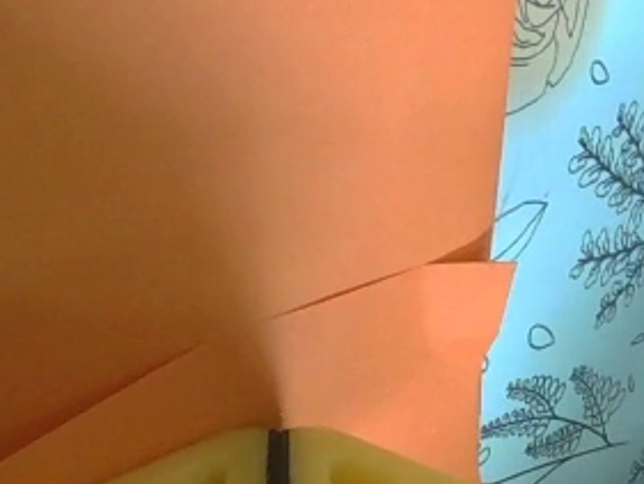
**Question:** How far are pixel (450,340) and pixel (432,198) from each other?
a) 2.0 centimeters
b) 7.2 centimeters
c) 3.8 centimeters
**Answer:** a) 2.0 centimeters

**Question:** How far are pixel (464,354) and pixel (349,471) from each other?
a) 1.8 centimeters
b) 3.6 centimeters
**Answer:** b) 3.6 centimeters

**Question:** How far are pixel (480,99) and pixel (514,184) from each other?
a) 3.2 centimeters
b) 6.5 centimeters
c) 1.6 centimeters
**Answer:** c) 1.6 centimeters

